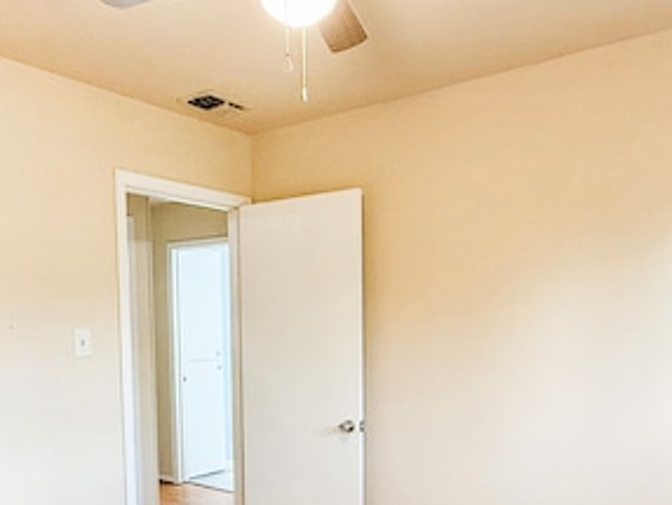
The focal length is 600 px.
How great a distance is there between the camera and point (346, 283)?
2.85 metres

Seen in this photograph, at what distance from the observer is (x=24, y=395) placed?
223 centimetres

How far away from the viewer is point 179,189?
9.72ft

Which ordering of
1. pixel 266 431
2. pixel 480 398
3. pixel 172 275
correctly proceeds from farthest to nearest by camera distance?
1. pixel 172 275
2. pixel 266 431
3. pixel 480 398

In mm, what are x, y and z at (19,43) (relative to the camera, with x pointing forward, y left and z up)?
(2268, 1117, 702)

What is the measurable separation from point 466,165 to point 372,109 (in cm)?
57

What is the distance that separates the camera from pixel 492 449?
246cm

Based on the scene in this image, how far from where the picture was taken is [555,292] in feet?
7.85

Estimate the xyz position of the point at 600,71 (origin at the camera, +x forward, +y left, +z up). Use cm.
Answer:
(240, -97, 63)

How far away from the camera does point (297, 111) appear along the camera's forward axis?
10.0ft

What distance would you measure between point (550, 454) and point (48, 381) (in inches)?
80.5

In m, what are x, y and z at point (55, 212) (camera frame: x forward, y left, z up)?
(2.44, 1.12, 0.13)

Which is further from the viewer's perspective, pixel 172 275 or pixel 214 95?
pixel 172 275

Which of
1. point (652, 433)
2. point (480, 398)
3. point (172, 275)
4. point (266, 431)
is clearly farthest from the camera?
point (172, 275)

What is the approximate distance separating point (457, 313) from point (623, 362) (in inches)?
27.3

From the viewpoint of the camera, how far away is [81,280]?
248cm

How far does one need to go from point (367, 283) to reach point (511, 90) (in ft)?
3.30

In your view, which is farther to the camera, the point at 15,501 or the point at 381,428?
the point at 381,428

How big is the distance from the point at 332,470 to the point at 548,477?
1006mm

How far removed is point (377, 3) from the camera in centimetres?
205

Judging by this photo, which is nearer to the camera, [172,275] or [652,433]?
[652,433]

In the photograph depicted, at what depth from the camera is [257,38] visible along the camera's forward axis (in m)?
2.28

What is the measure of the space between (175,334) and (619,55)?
386cm
